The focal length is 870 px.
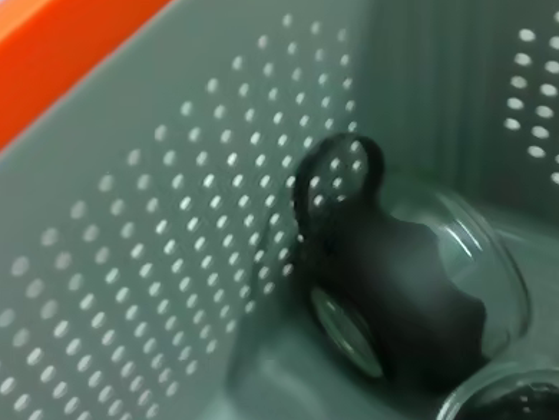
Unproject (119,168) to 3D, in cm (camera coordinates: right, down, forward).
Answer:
(-4.0, -1.1, 22.0)

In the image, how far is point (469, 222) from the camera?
0.933 feet

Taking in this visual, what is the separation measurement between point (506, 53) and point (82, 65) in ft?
0.514

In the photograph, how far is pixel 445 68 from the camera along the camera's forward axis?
303mm

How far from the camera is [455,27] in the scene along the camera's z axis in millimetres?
290

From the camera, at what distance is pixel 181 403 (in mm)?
303

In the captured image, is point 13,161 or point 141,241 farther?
point 141,241

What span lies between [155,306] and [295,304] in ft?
0.261

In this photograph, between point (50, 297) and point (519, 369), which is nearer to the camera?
point (50, 297)

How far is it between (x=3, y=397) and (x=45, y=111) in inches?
3.16

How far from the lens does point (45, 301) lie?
21.9 centimetres

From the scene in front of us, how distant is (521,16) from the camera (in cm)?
28.3

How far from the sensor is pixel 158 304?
264 mm

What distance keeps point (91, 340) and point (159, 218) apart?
4.0cm

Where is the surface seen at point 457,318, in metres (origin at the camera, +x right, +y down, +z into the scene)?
(0.055, 0.034, 0.272)

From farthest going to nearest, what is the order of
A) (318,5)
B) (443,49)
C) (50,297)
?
(443,49) > (318,5) > (50,297)

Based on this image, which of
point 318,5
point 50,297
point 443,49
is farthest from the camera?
point 443,49

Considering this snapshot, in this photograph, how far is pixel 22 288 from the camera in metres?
0.210

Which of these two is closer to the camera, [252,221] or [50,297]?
[50,297]

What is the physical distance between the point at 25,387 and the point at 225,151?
87 millimetres

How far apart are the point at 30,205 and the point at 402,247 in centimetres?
12.3

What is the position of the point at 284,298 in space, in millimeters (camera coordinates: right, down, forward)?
(2, 33, 325)

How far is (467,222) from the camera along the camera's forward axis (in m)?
0.284
